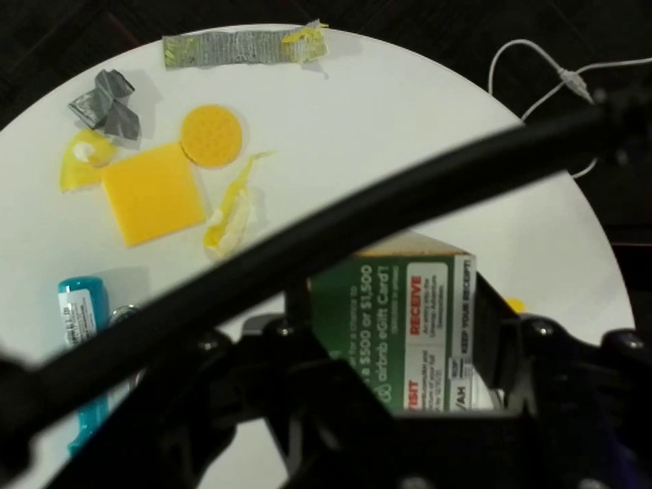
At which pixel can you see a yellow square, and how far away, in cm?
(153, 193), 37.0 cm

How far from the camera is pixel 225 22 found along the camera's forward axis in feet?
3.57

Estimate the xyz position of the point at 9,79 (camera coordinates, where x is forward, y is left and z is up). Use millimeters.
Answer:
(1000, 665, 346)

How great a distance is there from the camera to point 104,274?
0.37m

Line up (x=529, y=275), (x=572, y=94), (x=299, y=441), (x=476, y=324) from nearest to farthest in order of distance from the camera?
(x=299, y=441)
(x=476, y=324)
(x=529, y=275)
(x=572, y=94)

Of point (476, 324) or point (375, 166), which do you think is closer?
point (476, 324)

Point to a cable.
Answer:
(327,239)

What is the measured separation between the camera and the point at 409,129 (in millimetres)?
408

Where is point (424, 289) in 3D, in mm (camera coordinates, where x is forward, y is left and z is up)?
(150, -29, -13)

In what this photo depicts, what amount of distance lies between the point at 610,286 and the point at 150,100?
0.41 metres

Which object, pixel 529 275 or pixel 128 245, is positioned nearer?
pixel 128 245

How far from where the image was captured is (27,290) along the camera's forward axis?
1.180 feet

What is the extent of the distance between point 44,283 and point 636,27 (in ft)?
4.71

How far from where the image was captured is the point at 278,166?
391 millimetres

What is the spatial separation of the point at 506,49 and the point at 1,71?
1.14m

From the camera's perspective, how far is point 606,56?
1255 millimetres

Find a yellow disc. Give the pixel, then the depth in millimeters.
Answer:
[212, 136], 378 millimeters

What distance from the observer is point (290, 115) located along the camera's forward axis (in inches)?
15.44

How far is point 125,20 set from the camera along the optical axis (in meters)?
1.04

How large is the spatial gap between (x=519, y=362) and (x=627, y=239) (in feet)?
1.64
